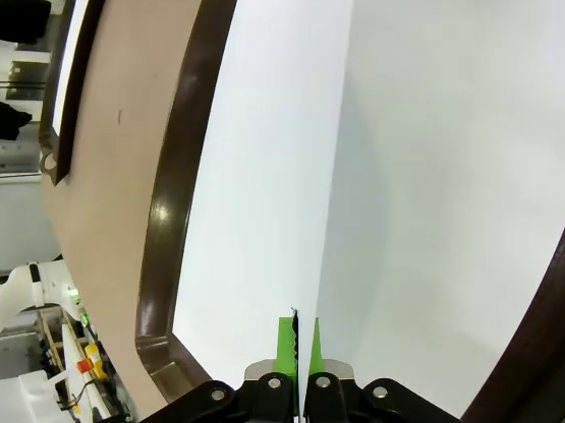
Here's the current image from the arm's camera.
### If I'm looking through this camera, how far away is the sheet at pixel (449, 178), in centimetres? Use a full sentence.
Relative to the camera, the sheet at pixel (449, 178) sits at a depth of 13.8 cm.

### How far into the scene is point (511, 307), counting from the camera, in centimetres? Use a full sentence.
The range from the camera to point (511, 307) is 12.0 cm.

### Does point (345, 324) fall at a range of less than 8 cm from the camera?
No

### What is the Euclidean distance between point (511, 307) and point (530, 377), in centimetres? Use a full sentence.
The 3D distance between point (511, 307) and point (530, 377) comes to 3.2 cm.

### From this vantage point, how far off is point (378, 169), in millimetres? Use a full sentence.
The distance between the lens and point (378, 169) is 162 mm.

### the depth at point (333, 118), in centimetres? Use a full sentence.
The camera sees point (333, 118) at a depth of 17.8 cm.

